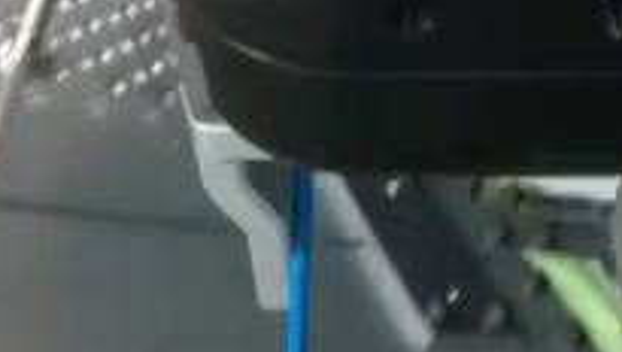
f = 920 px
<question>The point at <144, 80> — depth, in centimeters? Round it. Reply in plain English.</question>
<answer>From the lens, the point at <144, 80> is about 36 cm away.</answer>
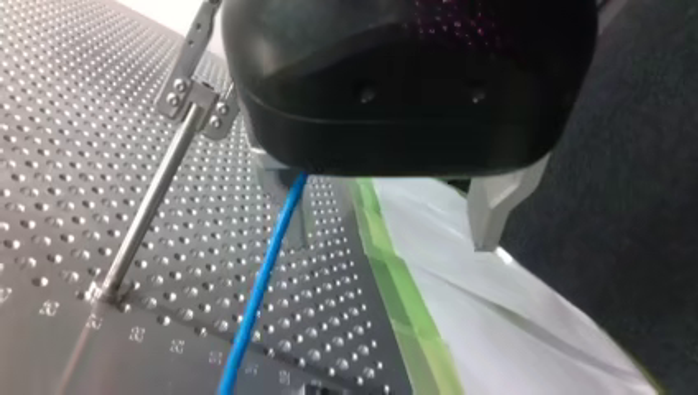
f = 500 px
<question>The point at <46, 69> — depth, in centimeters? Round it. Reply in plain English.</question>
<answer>From the lens, the point at <46, 69> is about 43 cm away.</answer>
